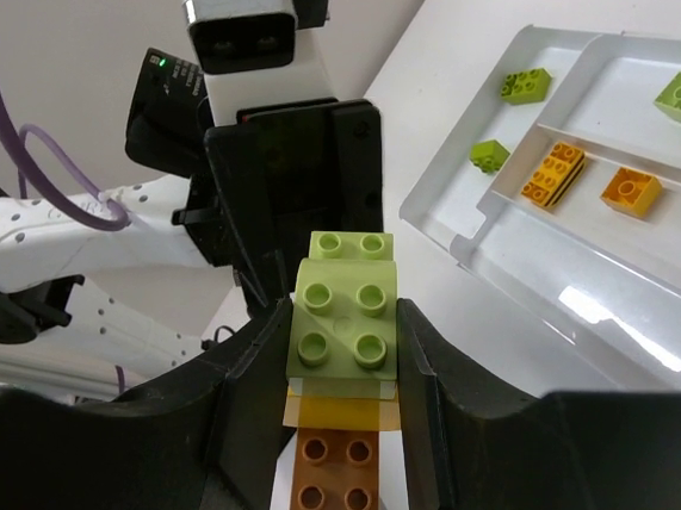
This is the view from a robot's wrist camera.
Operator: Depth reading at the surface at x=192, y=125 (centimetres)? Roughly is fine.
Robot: Approx. 28cm.
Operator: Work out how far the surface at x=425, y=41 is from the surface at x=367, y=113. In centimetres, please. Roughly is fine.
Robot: Approx. 63cm.
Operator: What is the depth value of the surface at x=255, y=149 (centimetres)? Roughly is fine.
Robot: Approx. 20cm.
